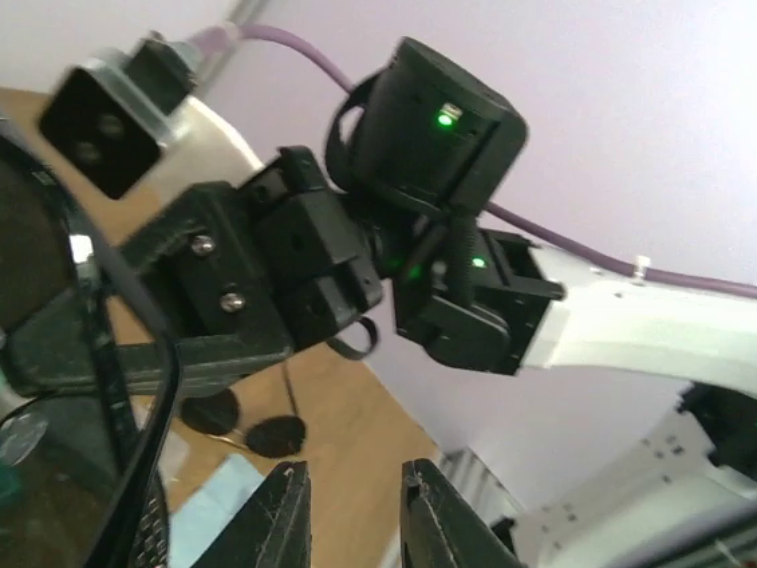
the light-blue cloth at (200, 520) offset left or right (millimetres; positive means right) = -129
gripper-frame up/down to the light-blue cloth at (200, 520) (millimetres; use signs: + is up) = -283
